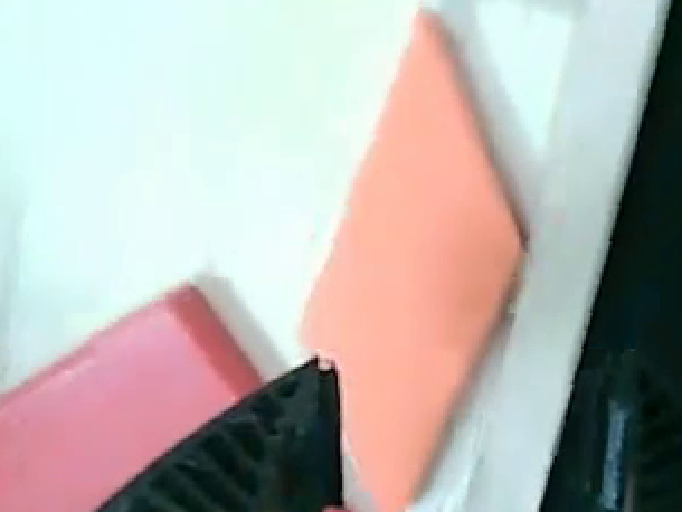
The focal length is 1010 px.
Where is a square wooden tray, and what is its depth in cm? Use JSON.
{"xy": [607, 188], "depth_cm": 14.0}
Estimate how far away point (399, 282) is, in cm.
14.9
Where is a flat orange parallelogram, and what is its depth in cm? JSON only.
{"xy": [417, 242], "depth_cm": 14.7}
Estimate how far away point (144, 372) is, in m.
0.153
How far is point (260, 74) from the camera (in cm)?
14.5
